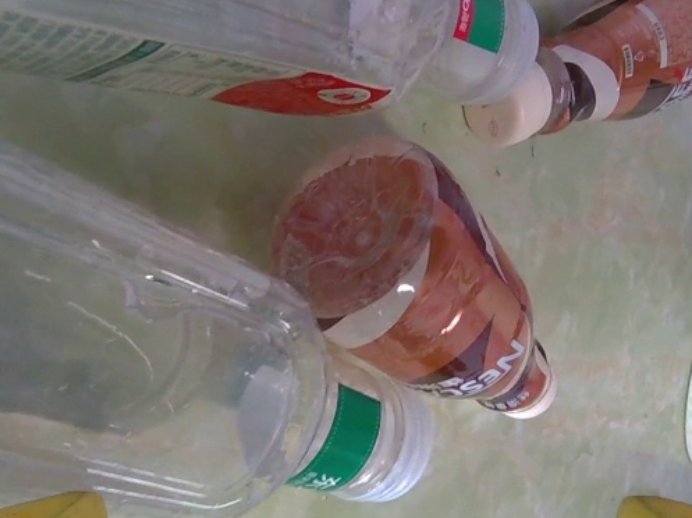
Operator: How far does the camera sit from the red-labelled bottle at (407, 281)? Use a full sentence.
Robot: The camera's distance to the red-labelled bottle at (407, 281) comes out to 134 millimetres.
Operator: How wide is the red-labelled bottle at (407, 281) from the gripper's point of view? Use a full sentence.
Robot: To grasp the red-labelled bottle at (407, 281), the gripper must open about 51 millimetres.
